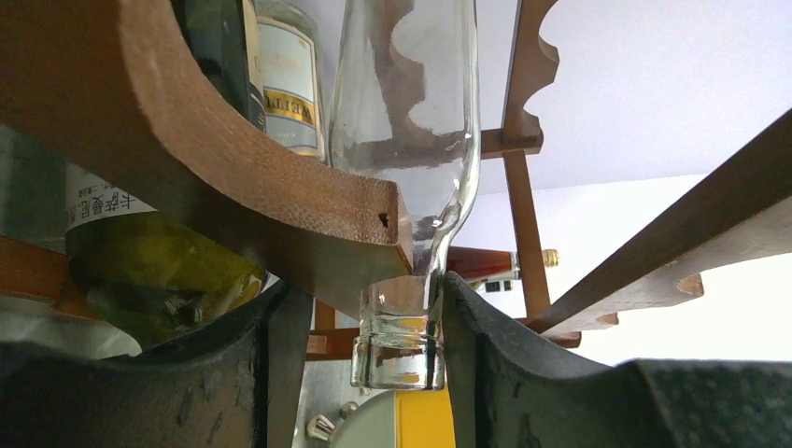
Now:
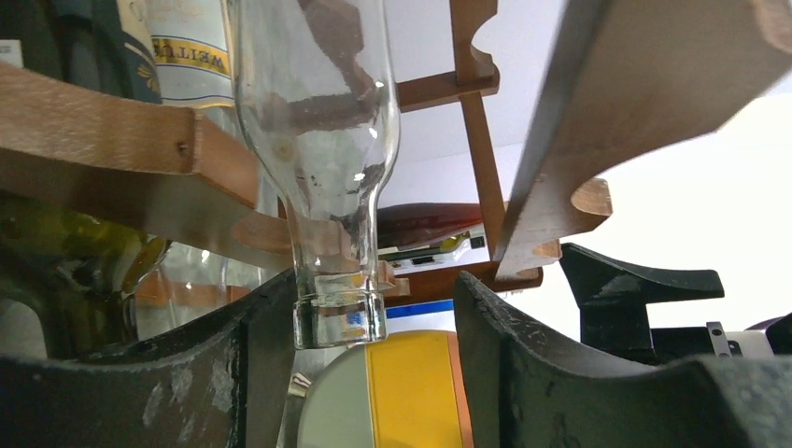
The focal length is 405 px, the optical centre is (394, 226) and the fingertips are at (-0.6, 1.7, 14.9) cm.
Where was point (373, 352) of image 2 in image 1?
[402, 400]
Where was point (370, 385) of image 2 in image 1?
[397, 436]
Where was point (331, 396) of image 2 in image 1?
[355, 441]
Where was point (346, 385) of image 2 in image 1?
[373, 432]
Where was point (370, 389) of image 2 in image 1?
[397, 439]
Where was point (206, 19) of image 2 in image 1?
[298, 72]
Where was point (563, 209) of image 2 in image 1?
[666, 288]
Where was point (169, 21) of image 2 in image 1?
[270, 74]
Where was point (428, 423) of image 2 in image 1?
out of view
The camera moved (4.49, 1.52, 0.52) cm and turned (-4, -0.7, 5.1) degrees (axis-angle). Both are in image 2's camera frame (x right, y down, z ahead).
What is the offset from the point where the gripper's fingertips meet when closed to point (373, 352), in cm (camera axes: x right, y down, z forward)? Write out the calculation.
Match in image 1: (402, 400)
Lens distortion: small
With the camera's turn undone = (402, 400) rotated by (4, 0.7, -5.1) degrees = (420, 366)
Shift in x = 420 - 373 = 47 px
Pixels from centre = 420 - 394 = 26 px
Depth = (focal length · move right - pixels from centre · move ahead) / shift = (405 · 4.49 - 26 · 0.52) / 47 = (1818.45 - 13.52) / 47 = 1804.93 / 47 = 38.4 cm
Right of the camera = (x - centre x) · depth / focal length = (373 - 394) · 38.4 / 405 = -2.0 cm
Down from the camera = (y - centre y) · depth / focal length = (352 - 226) · 38.4 / 405 = 11.9 cm
Offset = (right, down, depth) - fingertips = (-2.0, 11.9, 38.4) - (-0.6, 1.7, 14.9) = (-1.4, 10.2, 23.5) cm
Between the fingers? no
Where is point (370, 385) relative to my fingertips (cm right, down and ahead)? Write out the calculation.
Match in image 1: (397, 436)
Lens distortion: small
With the camera's turn undone = (397, 436) rotated by (4, 0.7, -5.1) degrees = (419, 400)
Shift in x = 419 - 370 = 49 px
Pixels from centre = 419 - 394 = 25 px
Depth = (focal length · move right - pixels from centre · move ahead) / shift = (405 · 4.49 - 25 · 0.52) / 49 = (1818.45 - 13) / 49 = 1805.45 / 49 = 36.8 cm
Right of the camera ≈ -2.3 cm
Down from the camera ≈ 14.6 cm
Offset = (right, down, depth) - fingertips = (-2.3, 14.6, 36.8) - (-0.6, 1.7, 14.9) = (-1.7, 12.9, 21.9) cm
Between the fingers? no
